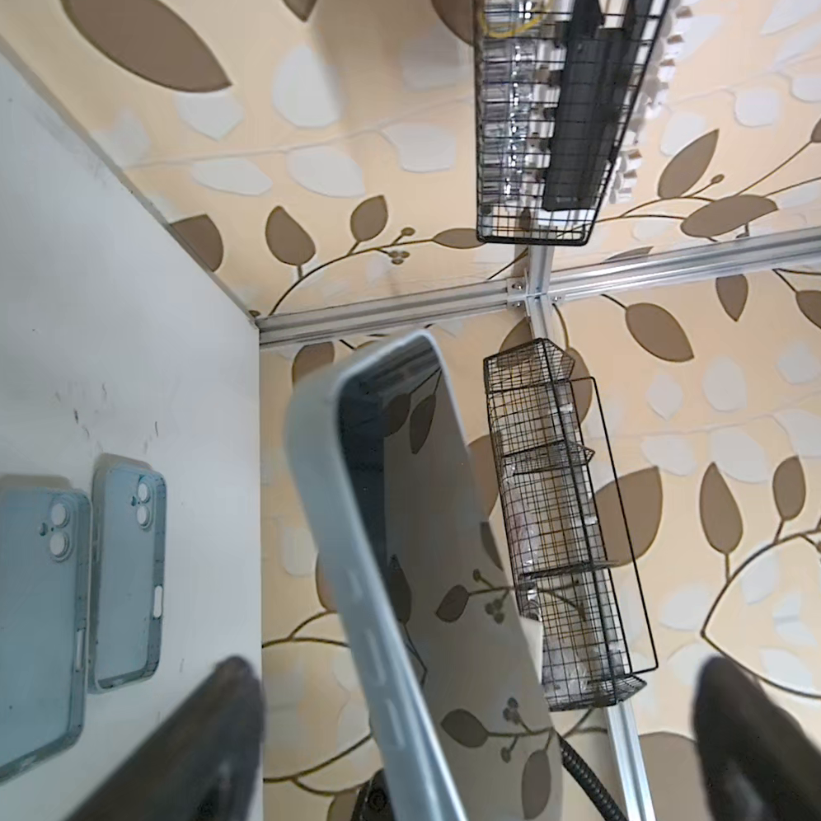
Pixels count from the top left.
The axial distance from the jaws to the phone case @ (128,486) is 0.298 metres.
To center on the phone case @ (128,486), the arm must translate left.
